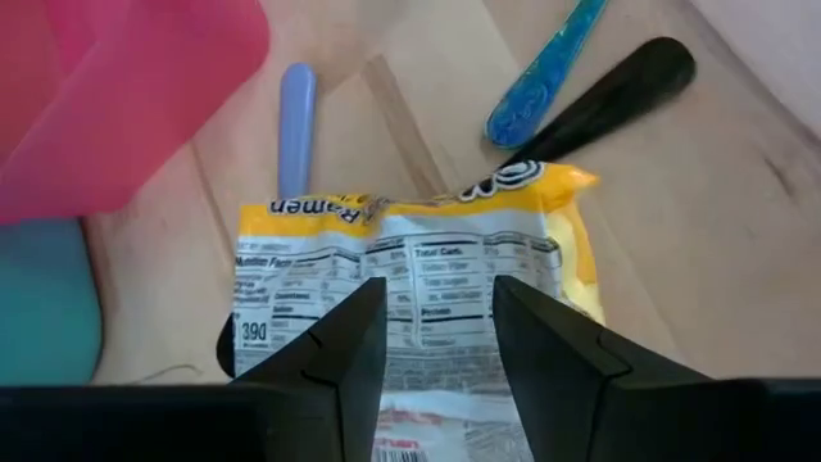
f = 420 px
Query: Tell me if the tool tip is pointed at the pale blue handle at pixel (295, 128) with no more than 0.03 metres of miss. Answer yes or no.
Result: No.
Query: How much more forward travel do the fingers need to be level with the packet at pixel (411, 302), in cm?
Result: Around 1.7 centimetres.
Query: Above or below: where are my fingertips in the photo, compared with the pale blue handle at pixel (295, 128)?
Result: Below.
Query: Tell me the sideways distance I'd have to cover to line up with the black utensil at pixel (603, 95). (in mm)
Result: 56 millimetres to the right.
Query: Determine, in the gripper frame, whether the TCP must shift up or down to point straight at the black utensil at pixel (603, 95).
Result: Up.
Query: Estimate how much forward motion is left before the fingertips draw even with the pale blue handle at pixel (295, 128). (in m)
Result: Around 0.107 metres.
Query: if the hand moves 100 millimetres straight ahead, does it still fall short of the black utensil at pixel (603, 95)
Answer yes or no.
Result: No.
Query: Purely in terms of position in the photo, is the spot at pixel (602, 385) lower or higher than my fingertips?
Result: Lower.
